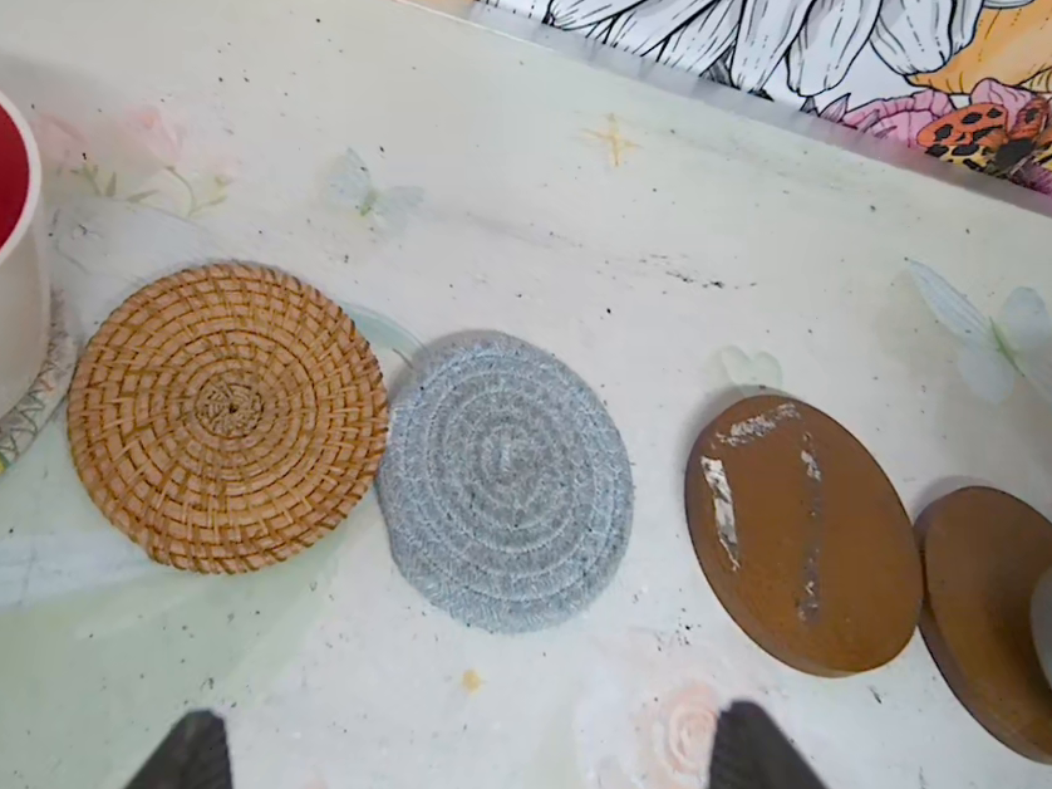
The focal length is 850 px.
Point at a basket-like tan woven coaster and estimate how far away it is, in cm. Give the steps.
Position in the image: (225, 412)
Edges: (98, 507), (354, 326)
Apparent size = √((354 - 98)² + (507 - 326)²) = 314 px
Real size ≈ 10.6 cm
Distance = focal length · real size / apparent size = 850 · 10.6 / 314 = 28.7 cm
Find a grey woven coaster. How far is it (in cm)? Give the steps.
Position in the image: (510, 465)
Edges: (479, 627), (535, 347)
Apparent size = √((535 - 479)² + (627 - 347)²) = 286 px
Real size ≈ 10.8 cm
Distance = focal length · real size / apparent size = 850 · 10.8 / 286 = 32.1 cm
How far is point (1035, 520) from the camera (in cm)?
40.3
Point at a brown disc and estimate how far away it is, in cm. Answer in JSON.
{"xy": [802, 533], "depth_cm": 35.1}
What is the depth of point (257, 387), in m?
0.305
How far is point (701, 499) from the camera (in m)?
0.343
